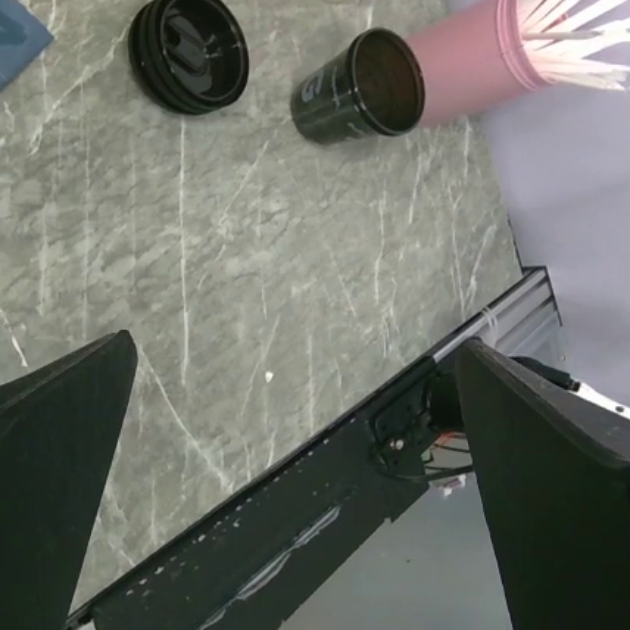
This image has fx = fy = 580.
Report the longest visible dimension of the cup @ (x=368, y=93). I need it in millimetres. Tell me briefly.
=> In the real world, the longest dimension of the cup @ (x=368, y=93) is about 112 millimetres.
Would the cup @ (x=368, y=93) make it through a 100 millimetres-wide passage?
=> Yes.
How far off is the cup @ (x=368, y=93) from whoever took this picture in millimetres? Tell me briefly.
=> Measured from the camera, the cup @ (x=368, y=93) is 474 millimetres away.
